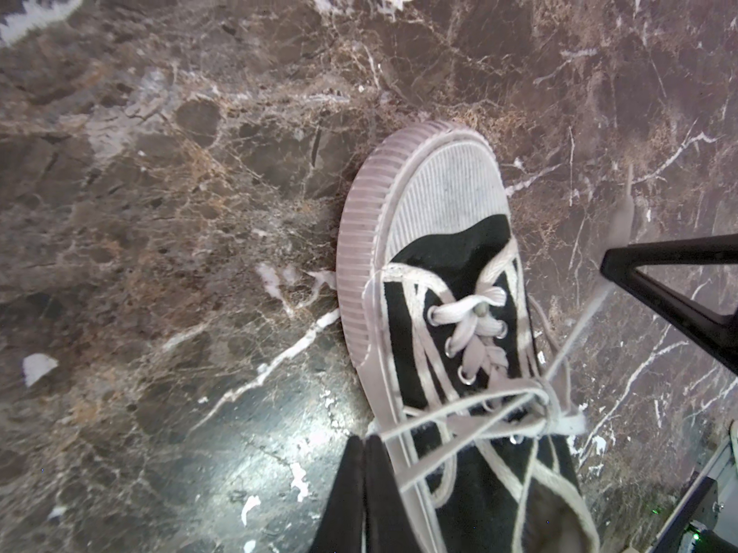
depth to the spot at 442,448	13 cm
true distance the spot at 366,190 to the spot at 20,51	12 cm
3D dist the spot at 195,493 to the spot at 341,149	16 cm
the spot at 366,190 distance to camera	13 cm
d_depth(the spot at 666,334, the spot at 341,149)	19 cm
